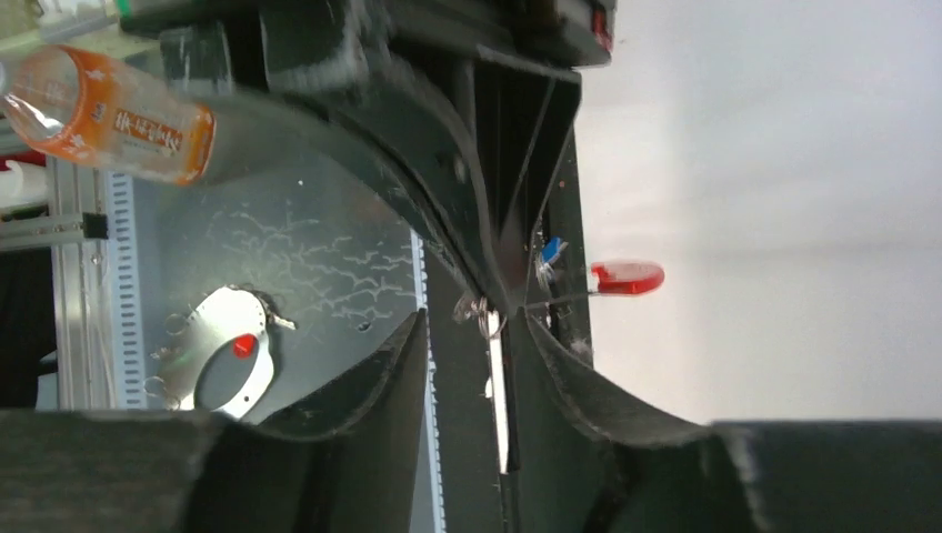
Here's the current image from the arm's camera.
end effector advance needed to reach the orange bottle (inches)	10.3
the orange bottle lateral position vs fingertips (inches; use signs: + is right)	-12.2
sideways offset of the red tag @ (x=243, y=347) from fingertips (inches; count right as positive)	-9.6
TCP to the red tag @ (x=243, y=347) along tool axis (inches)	6.7
